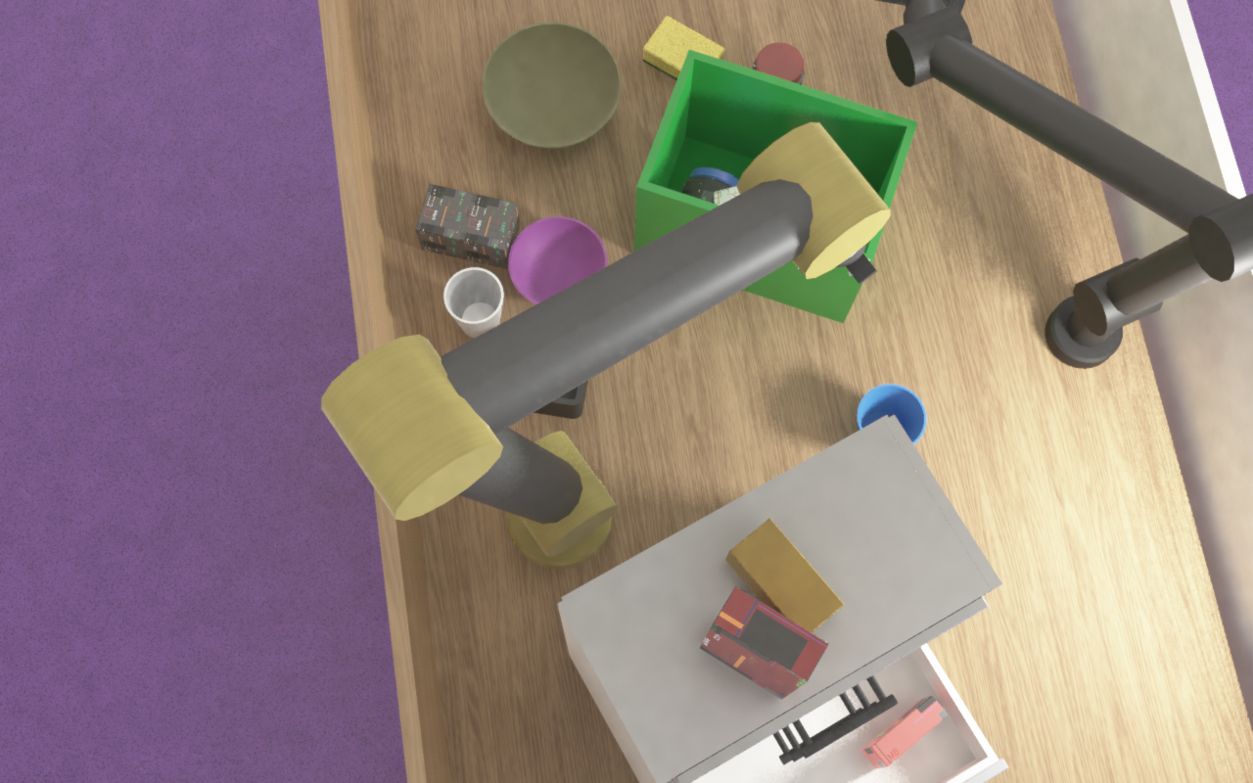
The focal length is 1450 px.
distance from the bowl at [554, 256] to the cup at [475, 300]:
0.12 m.
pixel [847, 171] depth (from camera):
1.37 m.
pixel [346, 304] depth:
2.90 m.
